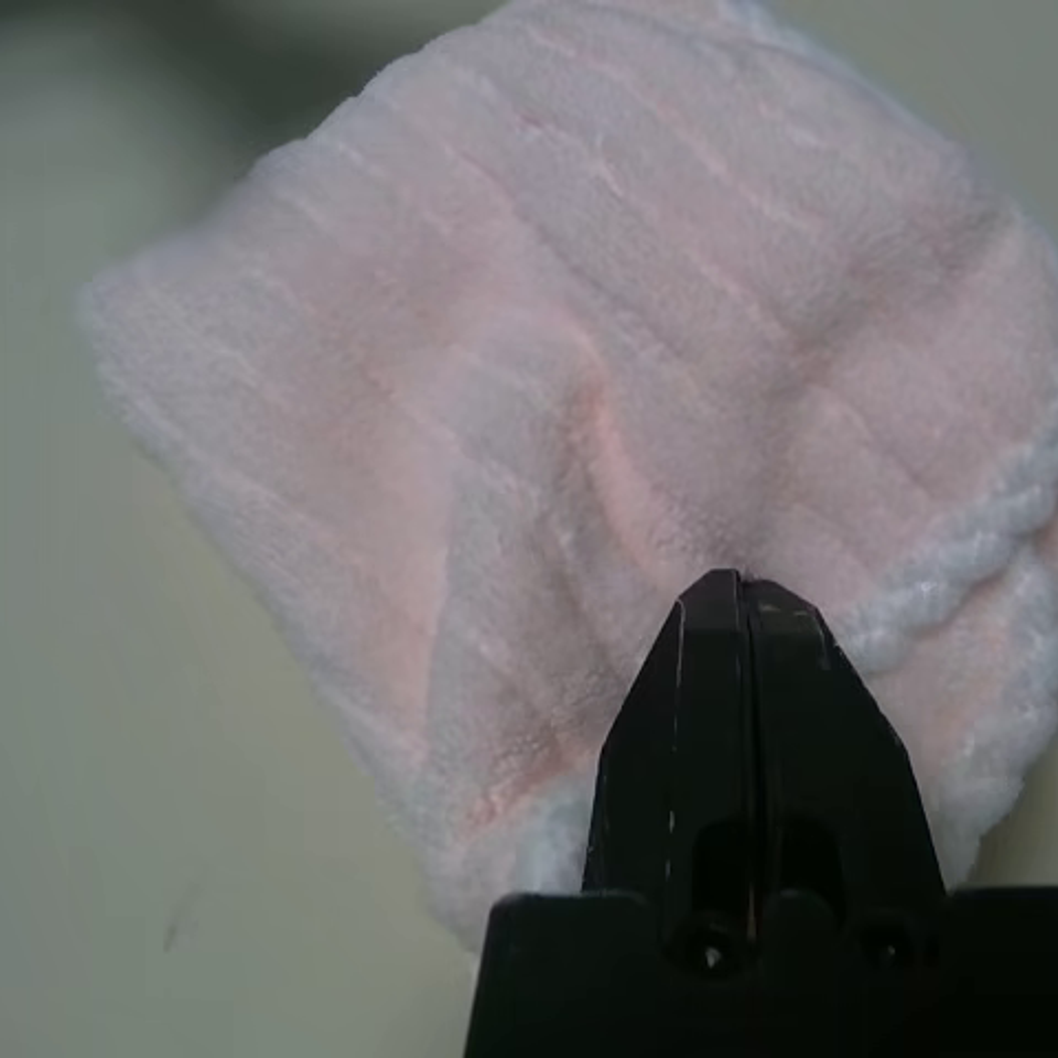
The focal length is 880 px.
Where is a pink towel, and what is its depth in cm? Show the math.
Position in the image: (616, 307)
Endpoints: (324, 696), (1044, 238)
Apparent size = √((1044 − 324)² + (696 − 238)²) = 853 px
True size ≈ 12.7 cm
Distance = focal length × true size / apparent size = 880 × 12.7 / 853 = 13.1 cm
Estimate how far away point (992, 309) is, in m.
0.129
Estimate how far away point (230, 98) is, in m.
0.221
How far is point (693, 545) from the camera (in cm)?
12.3
